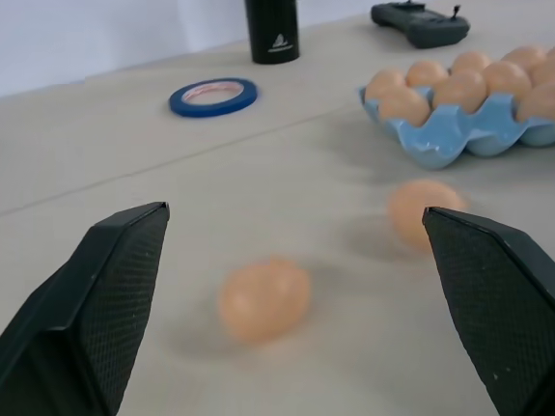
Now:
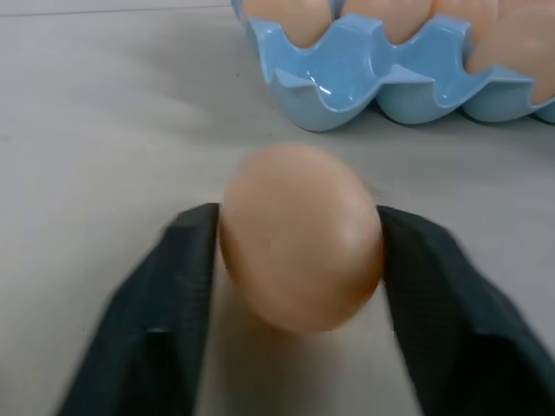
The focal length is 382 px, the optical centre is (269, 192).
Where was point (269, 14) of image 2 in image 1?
[396, 114]
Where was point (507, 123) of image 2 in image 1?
[553, 144]
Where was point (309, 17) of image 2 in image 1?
[418, 111]
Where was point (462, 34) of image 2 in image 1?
[509, 101]
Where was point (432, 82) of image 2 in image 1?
[495, 134]
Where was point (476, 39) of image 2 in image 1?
[519, 101]
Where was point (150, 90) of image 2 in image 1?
[335, 163]
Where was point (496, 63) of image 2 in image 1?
[532, 114]
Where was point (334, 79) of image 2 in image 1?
[440, 140]
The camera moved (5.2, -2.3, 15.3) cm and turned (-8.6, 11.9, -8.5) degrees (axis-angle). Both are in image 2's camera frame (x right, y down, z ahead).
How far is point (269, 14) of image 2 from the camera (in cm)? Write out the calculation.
In image 1: (396, 114)
Lens distortion: small
Corrected for the turn = (396, 114) rotated by (8.6, -11.9, 8.5) degrees = (330, 71)
Parallax in x = 330 - 269 = 61 px
Pixels from centre = 330 - 269 = 61 px
Depth = (focal length * move right - pixels from centre * move ahead) / parallax = (382 * 5.2 - 61 * 15.3) / 61 = (1986.4 - 933.3) / 61 = 1053.1 / 61 = 17.3 cm
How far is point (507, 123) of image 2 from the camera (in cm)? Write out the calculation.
In image 1: (553, 144)
Lens distortion: too large to triangulate
Estimated depth: about 19.4 cm
